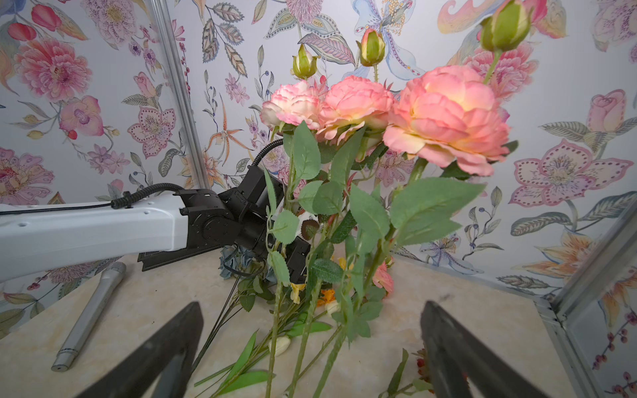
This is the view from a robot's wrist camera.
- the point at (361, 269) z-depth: 16.8 cm
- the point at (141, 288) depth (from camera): 59.5 cm
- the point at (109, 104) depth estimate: 62.7 cm
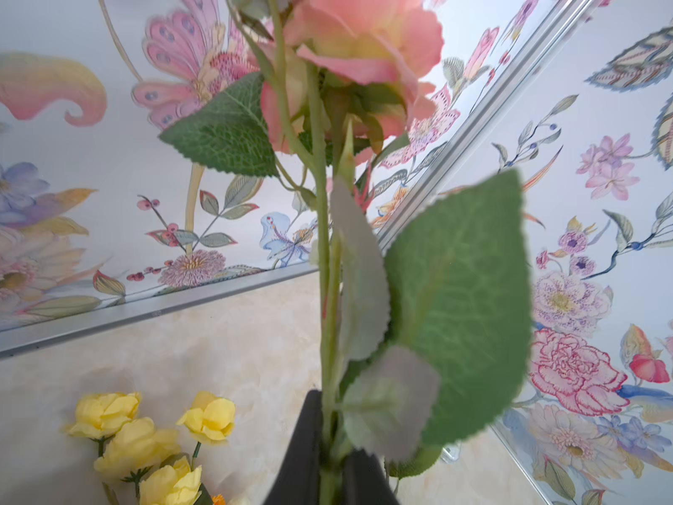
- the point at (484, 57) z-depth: 44.2 cm
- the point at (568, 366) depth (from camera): 52.9 cm
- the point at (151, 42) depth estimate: 19.5 cm
